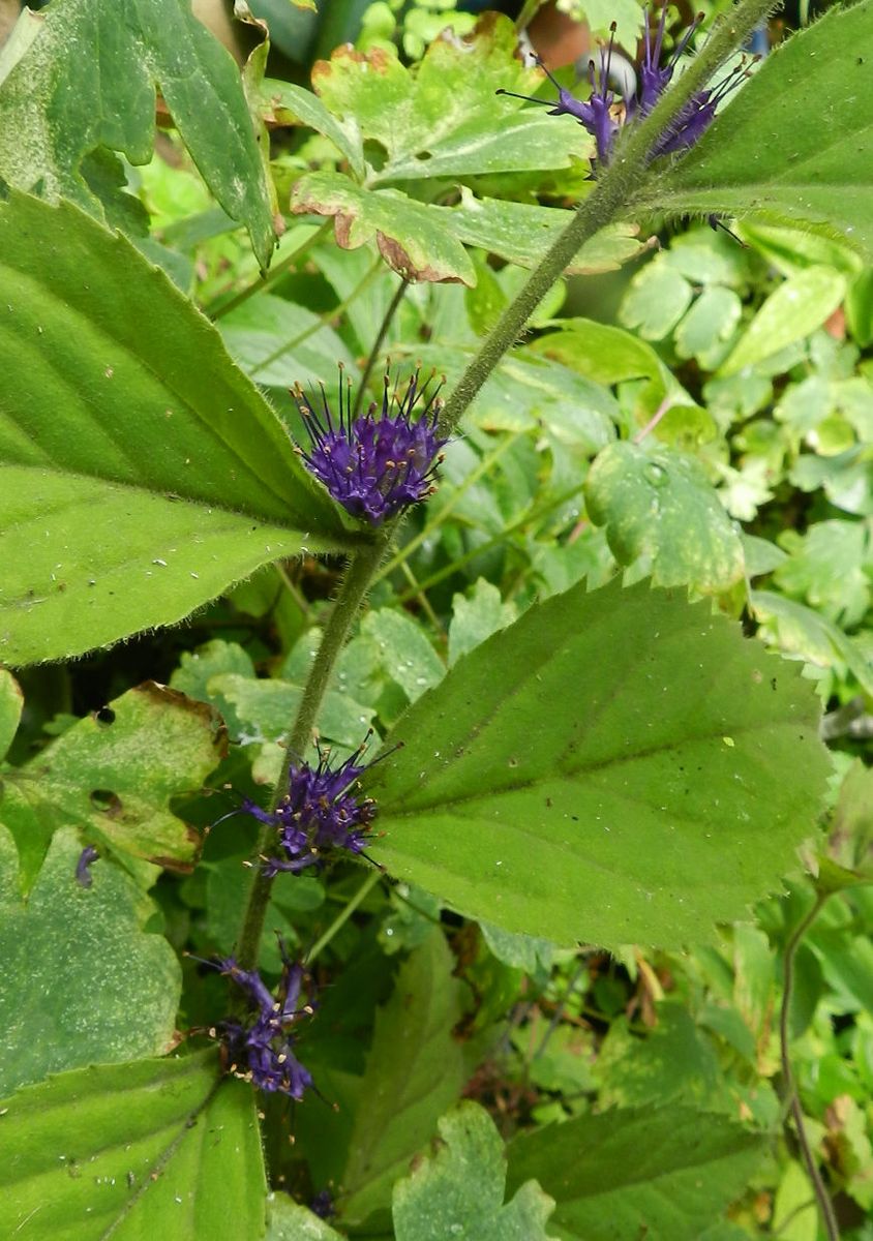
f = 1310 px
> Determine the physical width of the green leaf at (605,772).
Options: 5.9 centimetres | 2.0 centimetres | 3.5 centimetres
5.9 centimetres
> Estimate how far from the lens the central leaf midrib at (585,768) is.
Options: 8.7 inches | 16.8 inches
8.7 inches
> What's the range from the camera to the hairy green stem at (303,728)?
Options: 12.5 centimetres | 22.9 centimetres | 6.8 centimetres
22.9 centimetres
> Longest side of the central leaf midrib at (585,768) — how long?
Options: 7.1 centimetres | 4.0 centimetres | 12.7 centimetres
7.1 centimetres
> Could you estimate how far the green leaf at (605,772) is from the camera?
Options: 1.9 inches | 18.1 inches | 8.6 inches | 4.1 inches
8.6 inches
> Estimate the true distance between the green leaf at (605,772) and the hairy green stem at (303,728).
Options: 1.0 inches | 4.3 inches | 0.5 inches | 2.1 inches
2.1 inches
